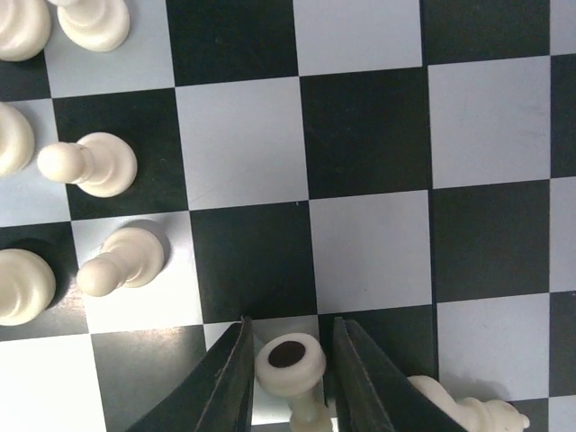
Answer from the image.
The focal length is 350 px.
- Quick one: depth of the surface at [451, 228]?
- 9.4 cm
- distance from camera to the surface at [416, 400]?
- 5.5 cm
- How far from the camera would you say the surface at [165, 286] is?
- 9.5 cm
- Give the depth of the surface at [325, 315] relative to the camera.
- 9.6 cm
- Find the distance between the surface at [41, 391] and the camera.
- 9.8 cm
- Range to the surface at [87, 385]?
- 9.8 cm
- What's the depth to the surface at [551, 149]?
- 9.2 cm
